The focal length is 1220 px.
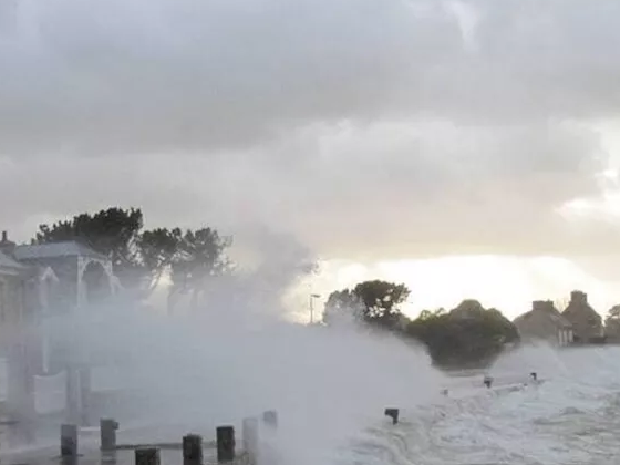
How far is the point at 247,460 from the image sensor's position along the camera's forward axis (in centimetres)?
1784

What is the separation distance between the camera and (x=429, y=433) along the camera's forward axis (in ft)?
96.9

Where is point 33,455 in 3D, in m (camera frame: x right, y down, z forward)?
(-4.26, 3.45, 18.98)

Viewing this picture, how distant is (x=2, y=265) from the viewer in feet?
126

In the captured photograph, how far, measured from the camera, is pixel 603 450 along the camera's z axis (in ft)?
89.8

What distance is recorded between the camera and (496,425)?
33922 millimetres

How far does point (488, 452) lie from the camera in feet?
86.9

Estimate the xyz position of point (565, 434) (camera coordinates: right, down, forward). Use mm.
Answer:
(6693, 5297, 31834)

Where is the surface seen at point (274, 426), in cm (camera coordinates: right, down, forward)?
(-63, 339, 2135)

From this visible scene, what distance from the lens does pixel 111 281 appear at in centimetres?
5185

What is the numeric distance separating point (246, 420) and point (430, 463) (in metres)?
6.61

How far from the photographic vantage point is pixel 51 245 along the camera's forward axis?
4807cm

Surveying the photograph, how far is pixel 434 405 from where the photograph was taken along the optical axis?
3821 cm
